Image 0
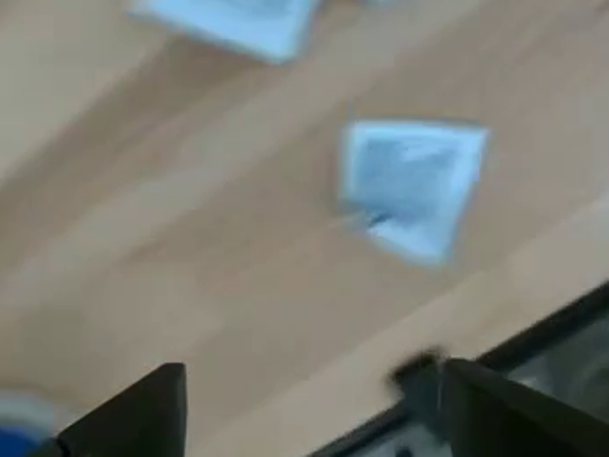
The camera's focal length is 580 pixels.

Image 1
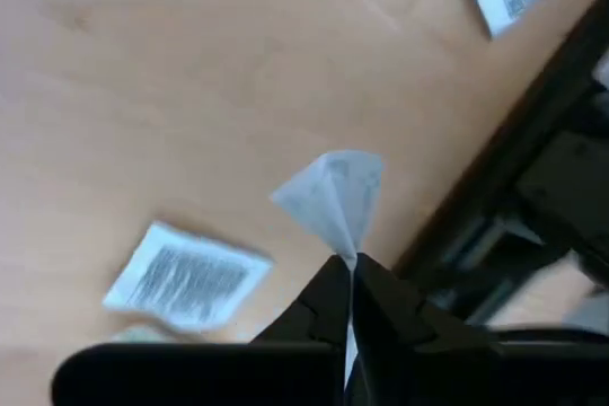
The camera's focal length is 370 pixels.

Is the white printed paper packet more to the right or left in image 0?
Right.
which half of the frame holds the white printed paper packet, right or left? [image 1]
Left.
